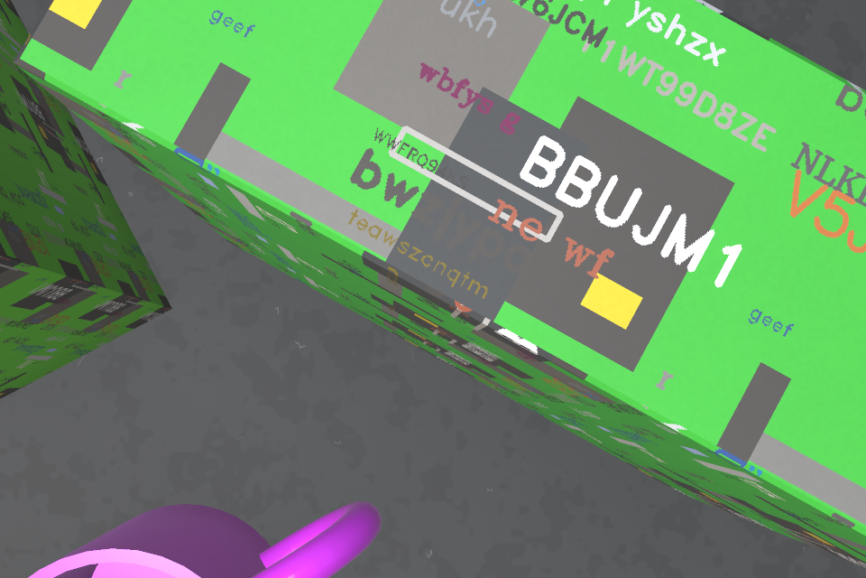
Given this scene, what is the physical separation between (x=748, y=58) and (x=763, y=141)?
1.1 cm

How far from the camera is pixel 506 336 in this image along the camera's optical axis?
0.17 meters

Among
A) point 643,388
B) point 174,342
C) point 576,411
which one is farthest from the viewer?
point 174,342

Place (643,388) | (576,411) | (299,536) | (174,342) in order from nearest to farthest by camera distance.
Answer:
(643,388), (576,411), (299,536), (174,342)

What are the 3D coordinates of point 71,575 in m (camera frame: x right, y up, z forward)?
(-0.097, -0.077, 0.357)

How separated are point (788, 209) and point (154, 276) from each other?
26.4 centimetres

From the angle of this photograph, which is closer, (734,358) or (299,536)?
(734,358)

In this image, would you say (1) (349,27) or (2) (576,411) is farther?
(2) (576,411)

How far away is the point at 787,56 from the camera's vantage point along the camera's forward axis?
17.8 centimetres

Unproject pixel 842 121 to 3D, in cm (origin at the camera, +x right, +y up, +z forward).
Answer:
(5.5, 2.2, 17.7)

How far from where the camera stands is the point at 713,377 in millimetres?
175

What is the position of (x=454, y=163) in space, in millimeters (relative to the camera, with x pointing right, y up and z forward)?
(3, 17, 175)

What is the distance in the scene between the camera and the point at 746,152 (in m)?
0.18

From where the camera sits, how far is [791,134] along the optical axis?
0.18m

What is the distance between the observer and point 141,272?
38.2 cm

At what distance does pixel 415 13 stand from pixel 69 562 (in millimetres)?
176

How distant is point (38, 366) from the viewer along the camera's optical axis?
377mm

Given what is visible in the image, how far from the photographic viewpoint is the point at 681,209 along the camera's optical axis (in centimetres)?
17.6

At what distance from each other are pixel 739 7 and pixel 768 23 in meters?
0.01

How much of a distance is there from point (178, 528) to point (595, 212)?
204mm

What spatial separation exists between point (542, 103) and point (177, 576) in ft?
0.55

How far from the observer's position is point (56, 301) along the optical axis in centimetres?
29.5
